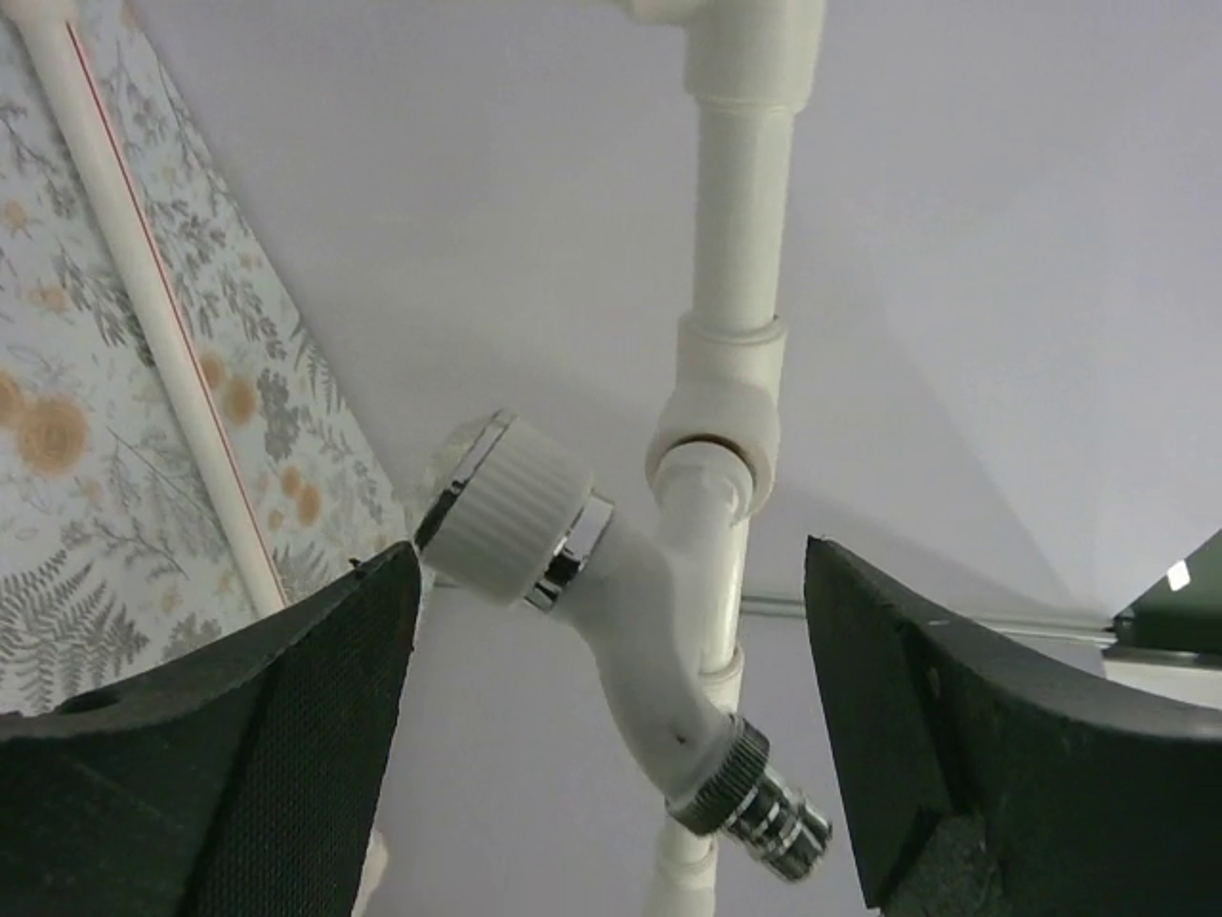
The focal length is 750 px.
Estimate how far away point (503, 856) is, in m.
0.90
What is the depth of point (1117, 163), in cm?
48.3
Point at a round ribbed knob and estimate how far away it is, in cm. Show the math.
Pixel: (506, 491)
Opposite edges: (452, 577), (539, 431)
Size in pixels = sqrt((539 - 452)^2 + (577 - 431)^2) = 170 px
Real size: about 3.5 cm
Depth = focal length * real size / size in pixels = 750 * 3.5 / 170 = 15.4 cm
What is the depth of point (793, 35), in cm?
17.9
